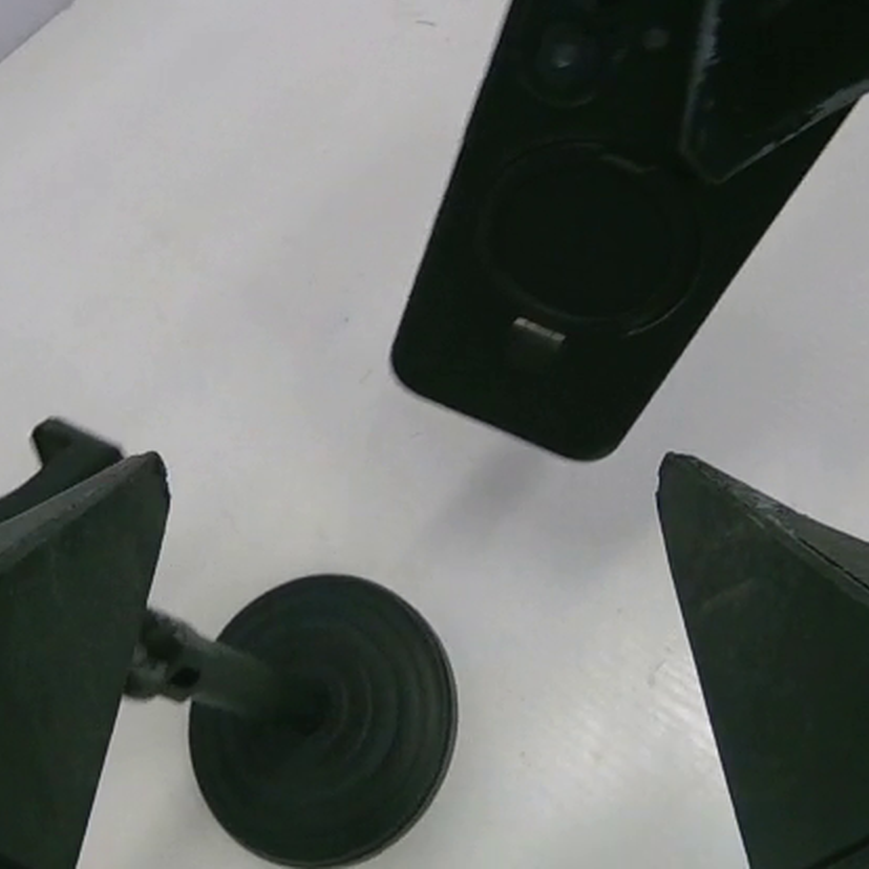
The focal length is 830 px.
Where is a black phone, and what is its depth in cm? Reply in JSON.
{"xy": [580, 255], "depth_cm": 20.8}
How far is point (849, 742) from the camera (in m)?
0.084
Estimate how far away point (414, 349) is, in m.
0.246
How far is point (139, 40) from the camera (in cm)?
60.1
